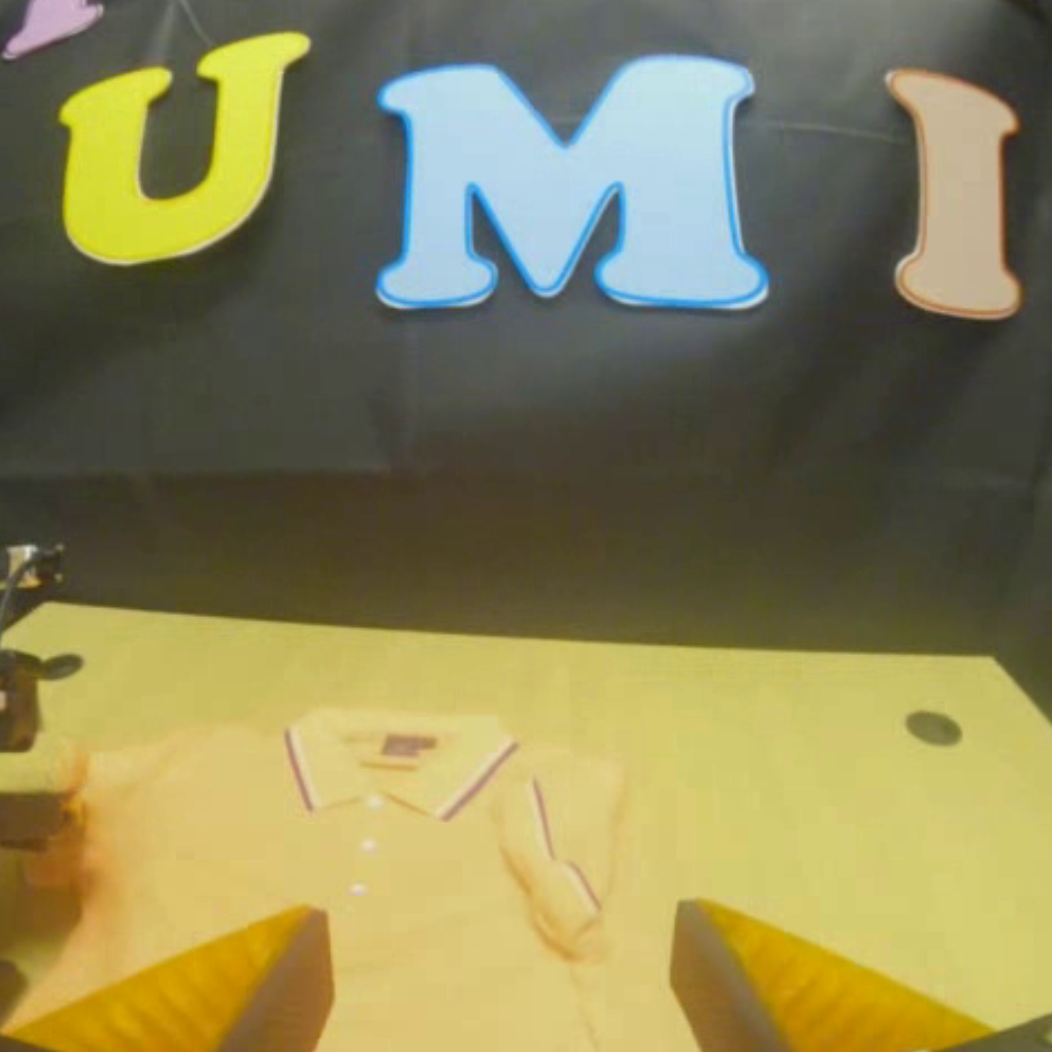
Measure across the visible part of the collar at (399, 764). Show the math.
Actual size ≈ 15.5 cm
Opposite edges: (289, 758), (495, 771)
Size in pixels = sqrt((495 - 289)^2 + (771 - 758)^2) = 206 px
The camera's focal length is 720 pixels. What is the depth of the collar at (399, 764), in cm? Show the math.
Depth = focal length * actual size / size in pixels = 720 * 15.5 / 206 = 54.2 cm
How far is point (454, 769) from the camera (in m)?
0.508
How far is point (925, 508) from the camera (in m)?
0.607
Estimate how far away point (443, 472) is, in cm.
66.7
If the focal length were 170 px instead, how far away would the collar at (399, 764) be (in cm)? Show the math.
Depth = focal length * actual size / size in pixels = 170 * 15.5 / 206 = 12.8 cm
